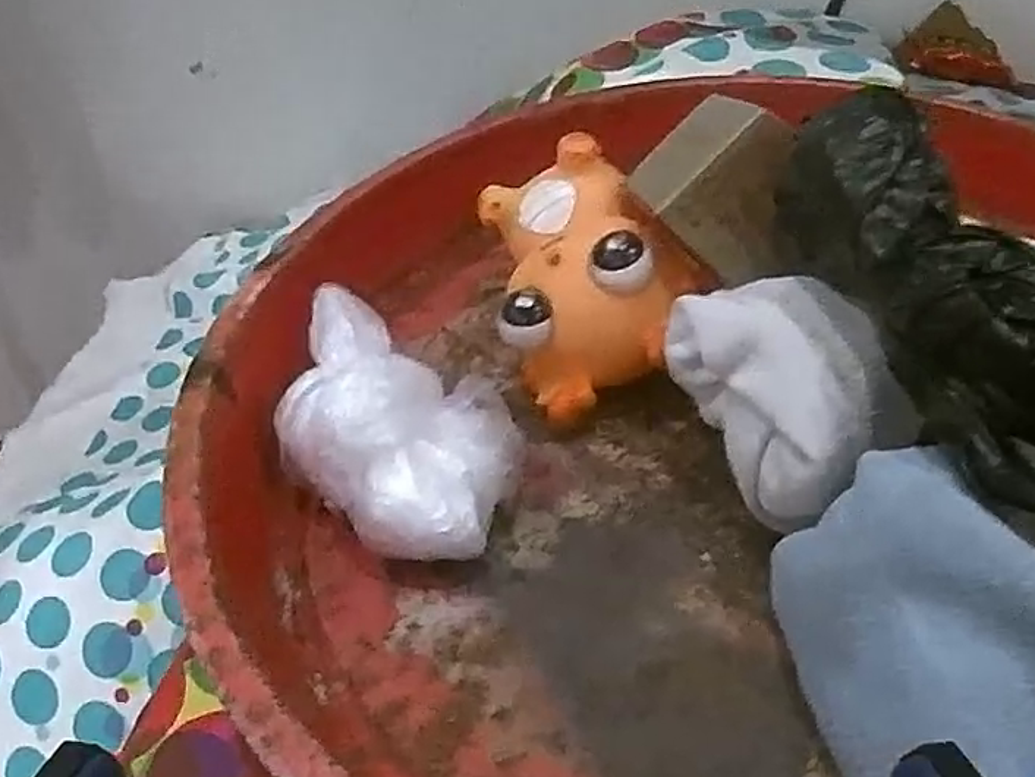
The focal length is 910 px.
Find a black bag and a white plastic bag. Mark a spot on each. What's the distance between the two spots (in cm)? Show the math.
Black bag: at (968, 288), depth ≈ 15.1 cm
White plastic bag: at (389, 449), depth ≈ 20.9 cm
Offset in the image plane ≈ 11.8 cm
Depth offset = 20.9 - 15.1 = 5.8 cm
Distance = sqrt(offset in the image plane^2 + depth offset^2) = sqrt(11.8^2 + 5.8^2) = 13.1 cm
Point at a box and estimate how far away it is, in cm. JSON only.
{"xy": [711, 163], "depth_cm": 21.4}
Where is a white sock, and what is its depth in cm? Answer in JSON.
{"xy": [785, 390], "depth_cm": 18.4}
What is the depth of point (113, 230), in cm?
76.4
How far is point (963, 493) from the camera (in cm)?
15.3
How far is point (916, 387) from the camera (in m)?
0.167
